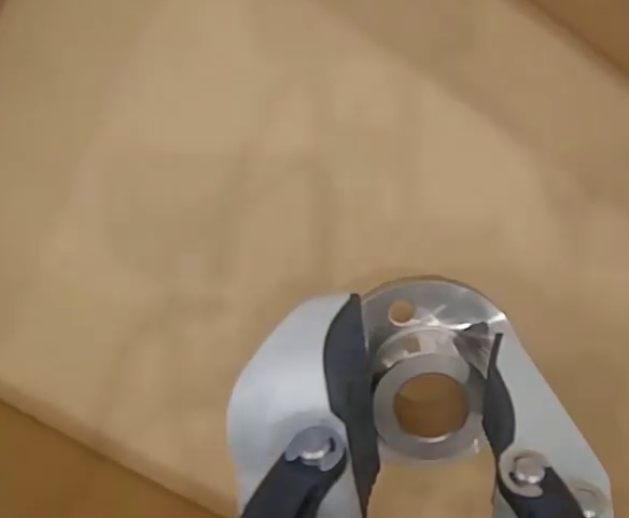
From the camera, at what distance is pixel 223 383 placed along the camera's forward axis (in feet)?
0.581

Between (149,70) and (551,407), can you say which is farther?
(149,70)

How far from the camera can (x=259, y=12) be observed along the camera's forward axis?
16.6cm

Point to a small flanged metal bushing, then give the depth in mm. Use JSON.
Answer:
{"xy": [428, 361], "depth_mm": 134}

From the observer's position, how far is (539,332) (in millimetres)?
164

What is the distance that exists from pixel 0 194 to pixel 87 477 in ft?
0.305

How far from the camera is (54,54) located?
17.3 centimetres

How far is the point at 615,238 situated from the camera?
15.9cm

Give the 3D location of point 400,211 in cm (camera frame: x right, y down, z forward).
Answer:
(2.7, -1.5, 16.6)

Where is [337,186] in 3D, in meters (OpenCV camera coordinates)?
(0.007, -0.022, 0.168)

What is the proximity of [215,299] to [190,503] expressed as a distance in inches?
2.80

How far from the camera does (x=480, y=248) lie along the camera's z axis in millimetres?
164

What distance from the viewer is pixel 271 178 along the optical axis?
0.170 m

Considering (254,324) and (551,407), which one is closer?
(551,407)

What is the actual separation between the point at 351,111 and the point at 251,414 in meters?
0.101

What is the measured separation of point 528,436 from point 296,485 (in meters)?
0.046

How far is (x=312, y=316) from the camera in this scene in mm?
120

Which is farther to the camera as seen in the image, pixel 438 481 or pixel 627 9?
pixel 438 481
